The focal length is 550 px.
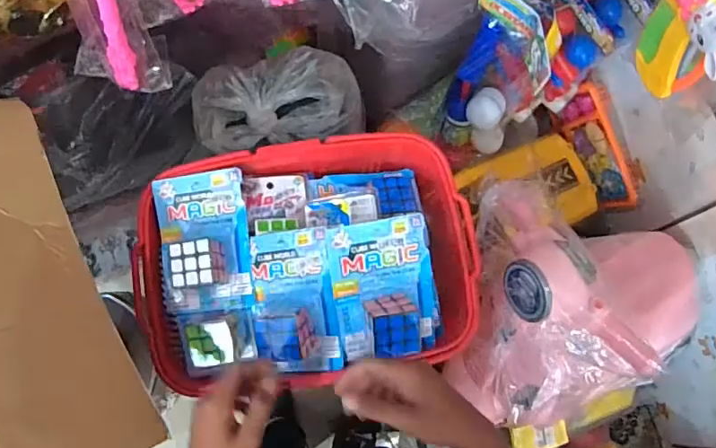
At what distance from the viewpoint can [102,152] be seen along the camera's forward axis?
0.998m

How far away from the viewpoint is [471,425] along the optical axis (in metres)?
0.449

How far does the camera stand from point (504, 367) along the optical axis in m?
0.811

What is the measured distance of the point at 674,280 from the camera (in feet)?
3.116

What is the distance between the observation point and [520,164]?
1.137 meters

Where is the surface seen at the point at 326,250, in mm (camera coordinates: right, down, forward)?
(-36, 30, 628)

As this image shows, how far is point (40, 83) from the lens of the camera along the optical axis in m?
0.974

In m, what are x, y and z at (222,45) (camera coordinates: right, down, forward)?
(-0.343, -0.464, 1.348)

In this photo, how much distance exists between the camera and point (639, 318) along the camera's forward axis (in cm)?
91.2

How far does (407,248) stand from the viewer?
627 millimetres

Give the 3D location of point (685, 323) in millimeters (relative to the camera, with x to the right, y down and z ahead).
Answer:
(665, 201, 959)

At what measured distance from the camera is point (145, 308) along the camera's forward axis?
0.623 meters
